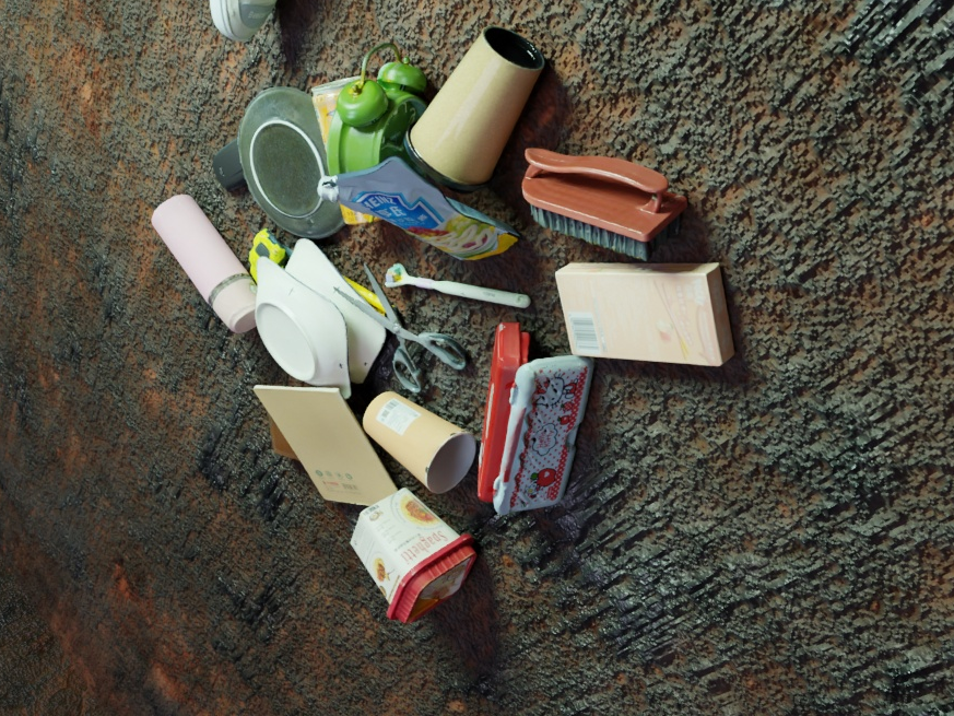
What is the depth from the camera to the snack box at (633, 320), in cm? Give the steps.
Edge pixels: (562, 313), (728, 313)
Physical size across the line of sight ≈ 14.6 cm
Apparent size = 728 - 562 = 166 px
Focal length ≈ 1000 px
Depth = focal length * physical size / apparent size = 1000 * 14.6 / 166 = 88.0 cm
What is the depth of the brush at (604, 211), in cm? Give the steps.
Edge pixels: (525, 155), (685, 210)
Physical size across the line of sight ≈ 14.3 cm
Apparent size = sqrt((685 - 525)^2 + (210 - 155)^2) = 169 px
Depth = focal length * physical size / apparent size = 1000 * 14.3 / 169 = 84.6 cm
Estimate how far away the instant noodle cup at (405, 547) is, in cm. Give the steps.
Edge pixels: (384, 498), (440, 603)
Physical size across the line of sight ≈ 14.5 cm
Apparent size = sqrt((440 - 384)^2 + (603 - 498)^2) = 119 px
Depth = focal length * physical size / apparent size = 1000 * 14.5 / 119 = 121.8 cm
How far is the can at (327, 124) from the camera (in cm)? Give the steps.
Edge pixels: (333, 80), (353, 225)
Physical size across the line of sight ≈ 15.2 cm
Apparent size = sqrt((353 - 333)^2 + (225 - 80)^2) = 146 px
Depth = focal length * physical size / apparent size = 1000 * 15.2 / 146 = 104.1 cm
